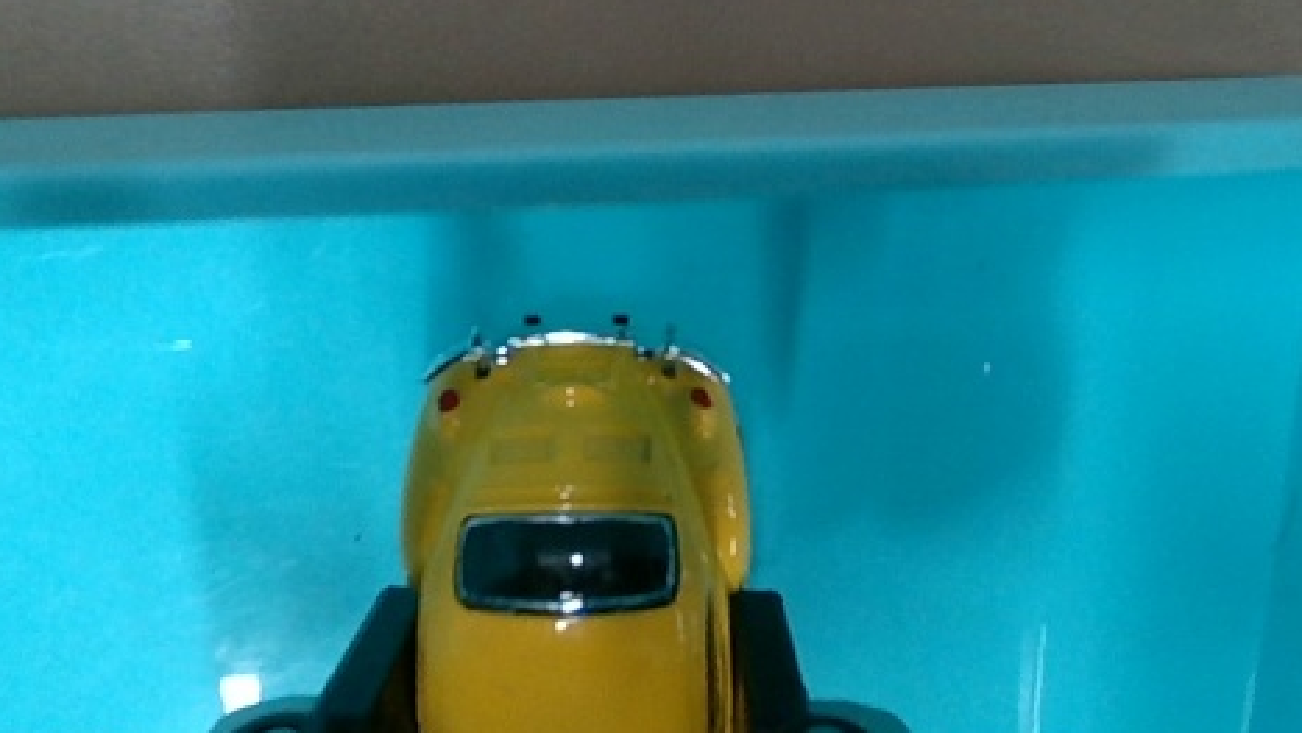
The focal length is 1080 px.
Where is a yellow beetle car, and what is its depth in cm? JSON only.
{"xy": [572, 494], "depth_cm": 12.9}
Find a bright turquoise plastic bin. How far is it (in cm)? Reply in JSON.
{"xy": [1136, 380], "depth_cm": 19.8}
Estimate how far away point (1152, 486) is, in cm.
20.4
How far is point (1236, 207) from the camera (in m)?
0.193
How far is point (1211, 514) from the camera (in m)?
0.209
